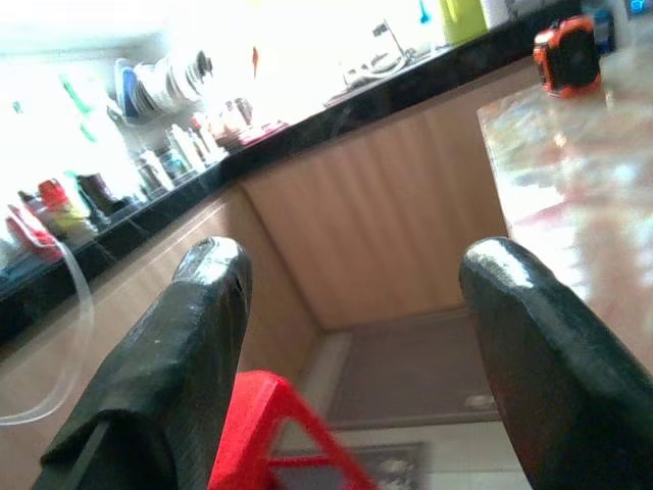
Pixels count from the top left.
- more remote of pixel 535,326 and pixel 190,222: Pixel 190,222
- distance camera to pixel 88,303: 84.3 cm
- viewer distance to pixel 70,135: 104.3 cm
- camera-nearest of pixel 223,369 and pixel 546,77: Pixel 223,369
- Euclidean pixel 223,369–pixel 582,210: 31.9 cm
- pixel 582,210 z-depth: 31.0 cm
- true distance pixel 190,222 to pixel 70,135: 36.8 cm
